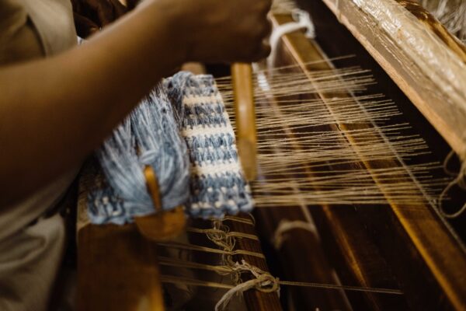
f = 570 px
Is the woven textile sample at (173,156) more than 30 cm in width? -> no
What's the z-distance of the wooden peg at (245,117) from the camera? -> ~67.4 cm
